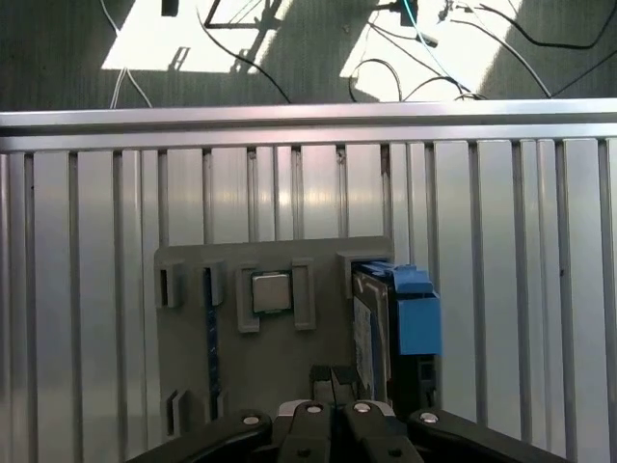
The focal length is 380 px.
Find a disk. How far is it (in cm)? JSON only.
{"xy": [379, 327], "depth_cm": 20.1}
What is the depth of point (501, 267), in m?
0.344
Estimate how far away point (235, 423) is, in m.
0.105
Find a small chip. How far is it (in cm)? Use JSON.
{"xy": [272, 292], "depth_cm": 32.1}
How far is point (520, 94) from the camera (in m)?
1.211
